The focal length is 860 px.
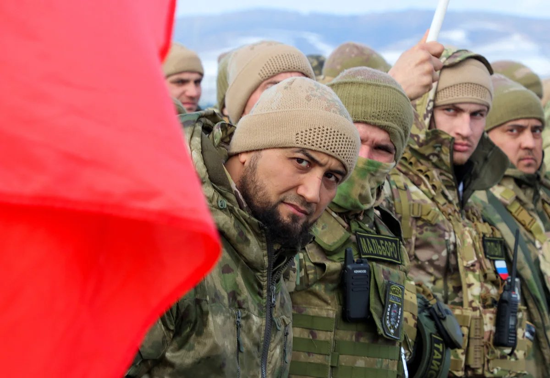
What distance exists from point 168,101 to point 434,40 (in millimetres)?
3978

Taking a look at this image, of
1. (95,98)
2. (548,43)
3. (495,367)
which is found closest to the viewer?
(95,98)

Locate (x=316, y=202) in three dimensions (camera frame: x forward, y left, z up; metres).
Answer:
(3.24, -0.16, -0.05)

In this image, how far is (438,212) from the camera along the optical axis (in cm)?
523

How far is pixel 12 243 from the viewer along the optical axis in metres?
1.13

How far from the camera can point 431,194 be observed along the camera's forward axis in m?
5.51

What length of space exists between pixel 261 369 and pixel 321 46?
30.7ft

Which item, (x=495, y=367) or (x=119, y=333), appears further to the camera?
(x=495, y=367)

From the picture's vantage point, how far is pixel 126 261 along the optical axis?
126 centimetres

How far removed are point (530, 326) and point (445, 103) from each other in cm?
168

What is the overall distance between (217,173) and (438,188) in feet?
9.50

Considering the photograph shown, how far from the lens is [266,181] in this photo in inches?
127

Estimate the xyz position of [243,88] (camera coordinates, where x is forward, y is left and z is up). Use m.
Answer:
(5.39, 0.20, 0.63)

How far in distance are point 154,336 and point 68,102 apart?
1.68m

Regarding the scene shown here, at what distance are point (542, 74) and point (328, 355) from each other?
8.30m

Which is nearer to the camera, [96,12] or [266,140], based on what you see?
[96,12]

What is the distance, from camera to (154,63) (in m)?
1.15

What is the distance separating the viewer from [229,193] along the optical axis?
3.02m

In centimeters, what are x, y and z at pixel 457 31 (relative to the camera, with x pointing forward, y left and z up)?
(1341, -286, 247)

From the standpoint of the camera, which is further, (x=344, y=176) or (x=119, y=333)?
(x=344, y=176)

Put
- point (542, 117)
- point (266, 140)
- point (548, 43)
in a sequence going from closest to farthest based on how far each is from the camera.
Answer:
point (266, 140), point (542, 117), point (548, 43)

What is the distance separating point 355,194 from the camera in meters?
4.14

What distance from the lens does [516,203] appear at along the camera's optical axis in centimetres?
689
